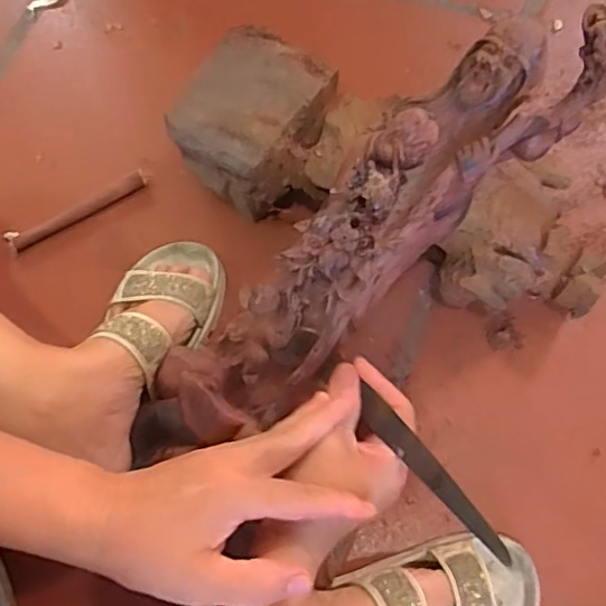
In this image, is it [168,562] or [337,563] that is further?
[337,563]

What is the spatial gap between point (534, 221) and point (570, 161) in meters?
0.135

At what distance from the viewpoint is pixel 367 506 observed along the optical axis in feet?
1.154

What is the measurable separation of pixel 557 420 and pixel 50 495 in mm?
400

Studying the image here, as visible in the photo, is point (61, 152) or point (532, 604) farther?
point (61, 152)

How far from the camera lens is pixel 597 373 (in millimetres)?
536

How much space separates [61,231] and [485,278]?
395mm

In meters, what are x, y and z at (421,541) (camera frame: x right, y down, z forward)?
(0.093, 0.188, 0.498)

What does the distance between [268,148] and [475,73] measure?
0.177 m

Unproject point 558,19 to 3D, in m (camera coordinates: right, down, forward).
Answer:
(0.268, -0.297, 0.647)

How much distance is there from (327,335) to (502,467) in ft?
0.695

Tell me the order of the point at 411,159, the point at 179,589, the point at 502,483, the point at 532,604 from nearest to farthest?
1. the point at 179,589
2. the point at 411,159
3. the point at 532,604
4. the point at 502,483

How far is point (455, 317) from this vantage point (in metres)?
0.555

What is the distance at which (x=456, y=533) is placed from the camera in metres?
0.497

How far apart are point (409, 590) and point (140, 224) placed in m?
0.399

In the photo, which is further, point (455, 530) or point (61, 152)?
point (61, 152)

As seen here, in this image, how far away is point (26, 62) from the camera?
0.666m

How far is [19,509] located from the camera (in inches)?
11.87

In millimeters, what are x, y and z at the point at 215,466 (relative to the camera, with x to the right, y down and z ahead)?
(-46, 86, 331)

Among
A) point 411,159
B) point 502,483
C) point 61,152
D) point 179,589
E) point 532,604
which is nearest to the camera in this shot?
point 179,589

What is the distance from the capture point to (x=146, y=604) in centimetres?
50.0

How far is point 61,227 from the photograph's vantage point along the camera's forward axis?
59.5 cm

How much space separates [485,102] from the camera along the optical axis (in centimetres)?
41.8
